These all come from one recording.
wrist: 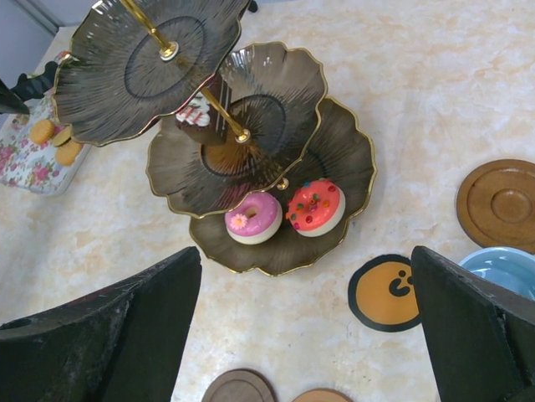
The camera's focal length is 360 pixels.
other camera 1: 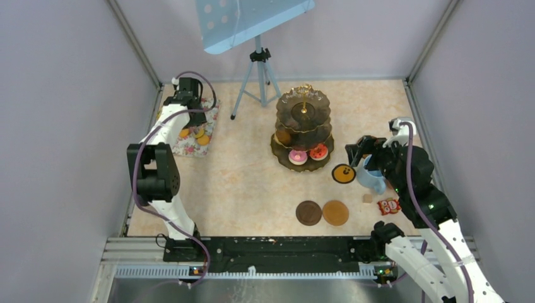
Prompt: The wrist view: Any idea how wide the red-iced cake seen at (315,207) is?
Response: Roughly 2.6 in

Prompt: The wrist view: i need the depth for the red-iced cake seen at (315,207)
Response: Roughly 15.8 in

